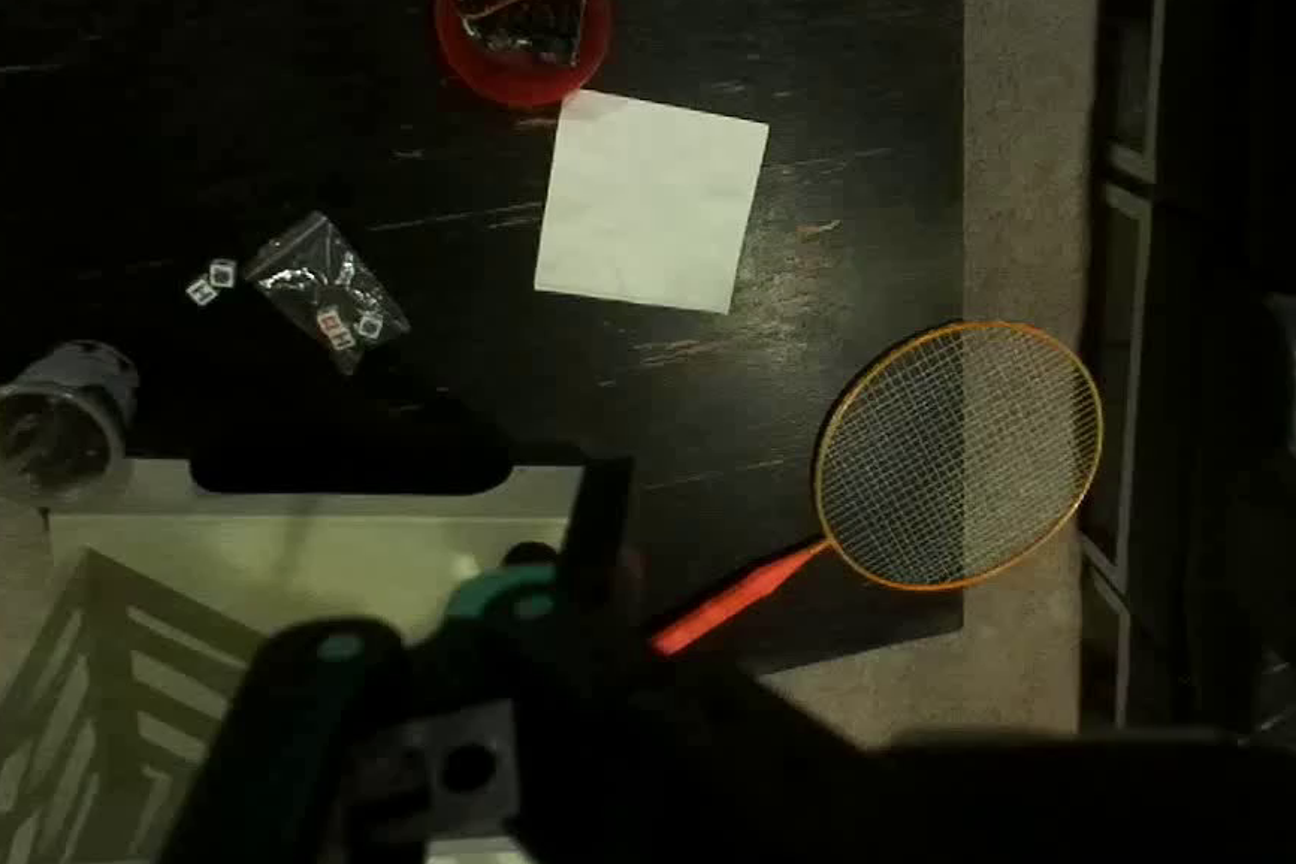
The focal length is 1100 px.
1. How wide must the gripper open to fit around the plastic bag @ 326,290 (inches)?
About 2.9 inches.
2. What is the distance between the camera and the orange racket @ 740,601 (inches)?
About 40.9 inches.
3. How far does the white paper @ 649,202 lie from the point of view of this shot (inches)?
About 35.0 inches.
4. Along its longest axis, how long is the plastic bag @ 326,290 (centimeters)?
About 11.0 centimeters.
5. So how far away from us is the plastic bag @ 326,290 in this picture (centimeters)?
About 86.1 centimeters.
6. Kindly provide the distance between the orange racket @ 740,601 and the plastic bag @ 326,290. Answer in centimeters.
About 46.6 centimeters.
